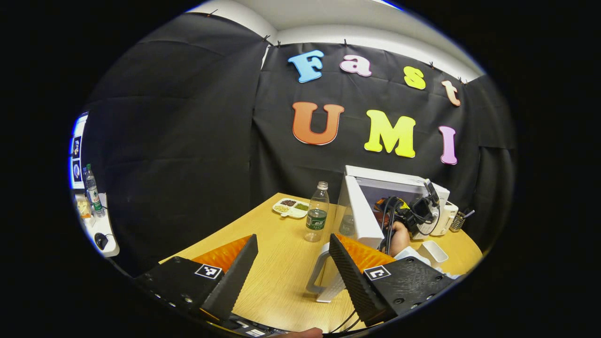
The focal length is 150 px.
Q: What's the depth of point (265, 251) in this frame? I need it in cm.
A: roughly 35.6 cm
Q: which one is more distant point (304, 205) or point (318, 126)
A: point (318, 126)
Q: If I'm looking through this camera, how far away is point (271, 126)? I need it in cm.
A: roughly 83.8 cm
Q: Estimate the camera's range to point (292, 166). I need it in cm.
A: roughly 87.3 cm
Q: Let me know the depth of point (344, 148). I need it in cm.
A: roughly 82.1 cm
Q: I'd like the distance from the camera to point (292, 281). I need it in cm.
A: roughly 25.3 cm
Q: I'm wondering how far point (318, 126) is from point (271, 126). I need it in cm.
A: roughly 27.5 cm
